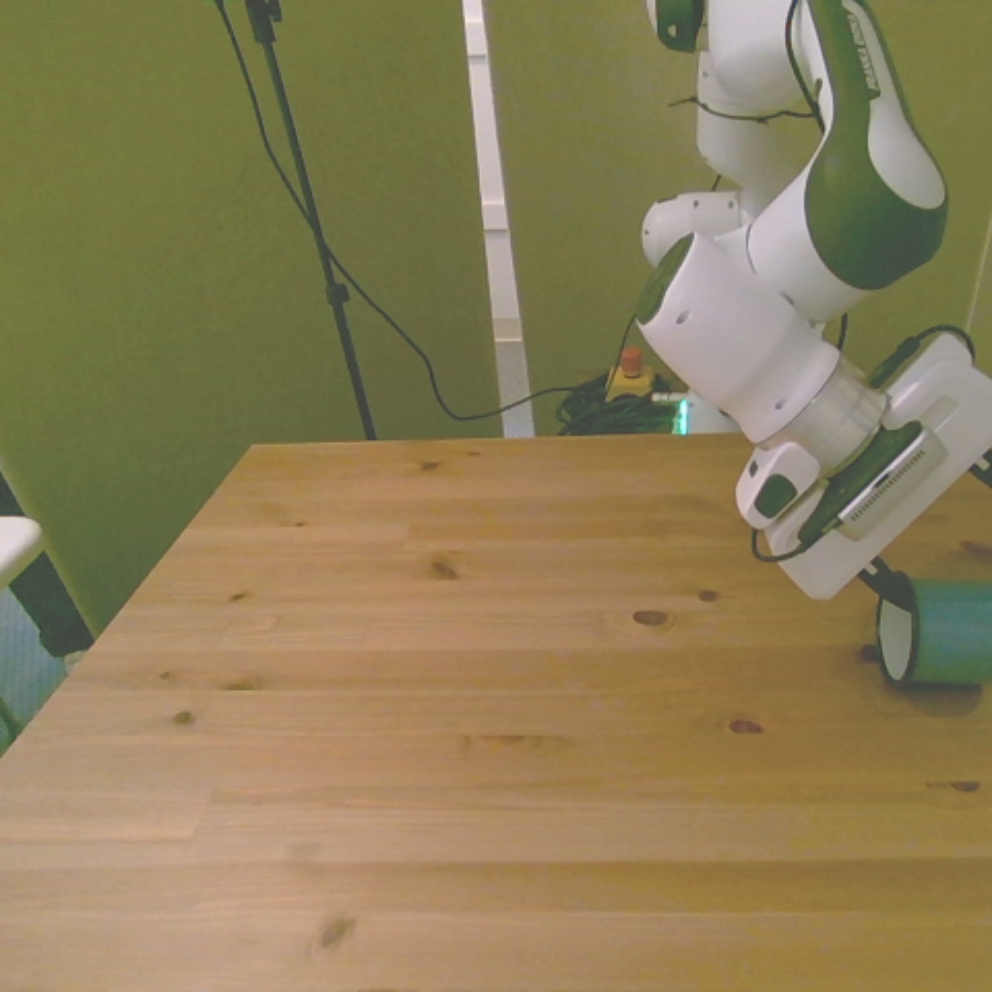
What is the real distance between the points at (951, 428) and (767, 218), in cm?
19.3
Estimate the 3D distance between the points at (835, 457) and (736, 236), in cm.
17.5
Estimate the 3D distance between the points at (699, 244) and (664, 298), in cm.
4.4
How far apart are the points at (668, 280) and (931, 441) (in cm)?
21.4
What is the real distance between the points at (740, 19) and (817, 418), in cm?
33.7
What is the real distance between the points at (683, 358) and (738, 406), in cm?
5.0
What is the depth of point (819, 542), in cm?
58.8
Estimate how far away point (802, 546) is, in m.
0.590
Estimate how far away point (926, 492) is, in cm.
57.2
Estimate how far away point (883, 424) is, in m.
0.559
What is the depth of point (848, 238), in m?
0.499
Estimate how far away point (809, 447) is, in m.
0.544
